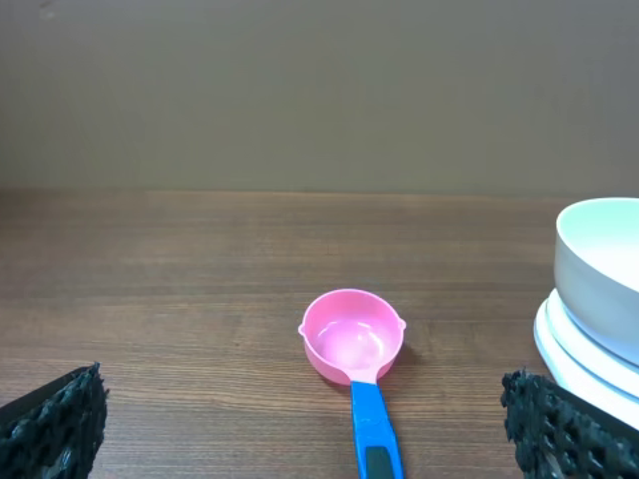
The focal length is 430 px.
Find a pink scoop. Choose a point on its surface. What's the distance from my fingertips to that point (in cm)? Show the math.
Where the fingertips would meet: at (312, 394), depth: about 9.5 cm
Pink scoop: at (352, 326), depth: about 35.3 cm
Ahead = object depth - fingertip depth = 35.3 - 9.5 = 25.8 cm
Right of the fingertips: about 3.0 cm
Down from the fingertips: about 3.6 cm
Distance = sqrt(ahead^2 + right^2 + down^2) = sqrt(25.8^2 + 3.0^2 + 3.6^2) = 26.2 cm
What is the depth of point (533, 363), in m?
0.330
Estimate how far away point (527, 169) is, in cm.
59.7
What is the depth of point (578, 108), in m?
0.554
